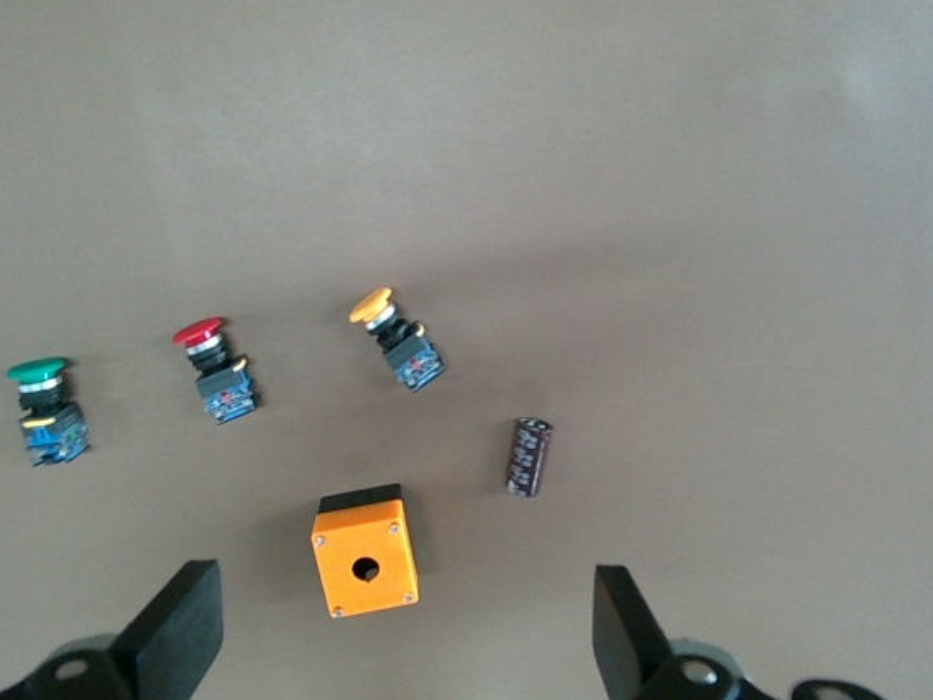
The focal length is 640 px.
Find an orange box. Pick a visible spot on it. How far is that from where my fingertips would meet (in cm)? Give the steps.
Where the fingertips would meet: pixel (413, 580), depth ≈ 16.4 cm
Orange box: pixel (363, 548), depth ≈ 49.8 cm
Forward = object depth - fingertip depth = 49.8 - 16.4 = 33.4 cm
Right of the fingertips ≈ -6.1 cm
Down from the fingertips ≈ 9.6 cm
Straight-line distance = √(forward² + right² + down²) = √(33.4² + (-6.1)² + 9.6²) = 35.3 cm
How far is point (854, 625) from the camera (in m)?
0.642
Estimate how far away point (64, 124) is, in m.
0.460
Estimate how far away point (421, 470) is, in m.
0.554
